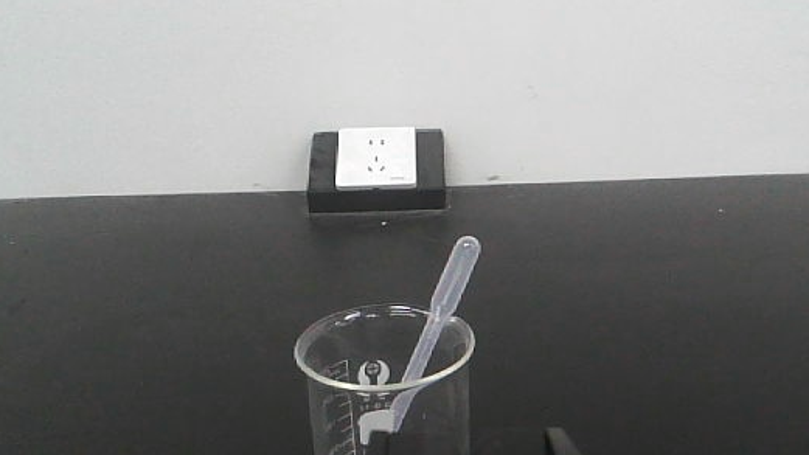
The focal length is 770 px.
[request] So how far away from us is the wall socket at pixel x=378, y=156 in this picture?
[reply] Around 82.4 cm.
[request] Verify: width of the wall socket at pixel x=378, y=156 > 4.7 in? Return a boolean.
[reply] False
